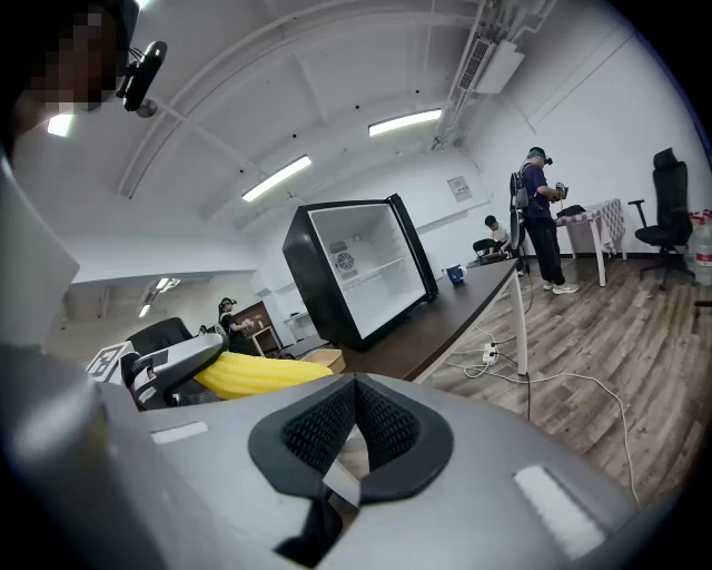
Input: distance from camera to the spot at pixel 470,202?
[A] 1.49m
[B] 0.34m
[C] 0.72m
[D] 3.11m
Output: [D]
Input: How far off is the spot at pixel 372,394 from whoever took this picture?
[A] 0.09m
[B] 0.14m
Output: [A]
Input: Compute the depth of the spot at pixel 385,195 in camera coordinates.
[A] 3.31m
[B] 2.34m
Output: [A]
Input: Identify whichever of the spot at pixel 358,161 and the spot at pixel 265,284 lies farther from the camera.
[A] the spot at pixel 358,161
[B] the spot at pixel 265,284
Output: [B]
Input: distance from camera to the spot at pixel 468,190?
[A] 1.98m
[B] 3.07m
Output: [B]
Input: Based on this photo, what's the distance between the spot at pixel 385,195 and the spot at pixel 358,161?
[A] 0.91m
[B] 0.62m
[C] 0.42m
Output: [A]
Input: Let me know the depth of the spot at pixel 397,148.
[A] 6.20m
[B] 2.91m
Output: [B]
